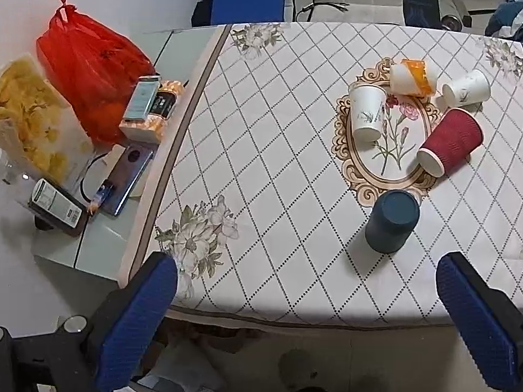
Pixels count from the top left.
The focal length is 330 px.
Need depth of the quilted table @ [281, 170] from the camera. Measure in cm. 58.0
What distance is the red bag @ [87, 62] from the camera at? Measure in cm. 54.9
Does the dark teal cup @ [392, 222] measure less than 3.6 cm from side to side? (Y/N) N
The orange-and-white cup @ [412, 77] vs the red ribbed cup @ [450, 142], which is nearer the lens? red ribbed cup
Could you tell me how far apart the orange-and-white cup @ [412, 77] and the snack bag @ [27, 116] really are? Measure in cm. 72.5
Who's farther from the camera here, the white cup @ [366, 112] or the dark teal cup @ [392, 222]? white cup
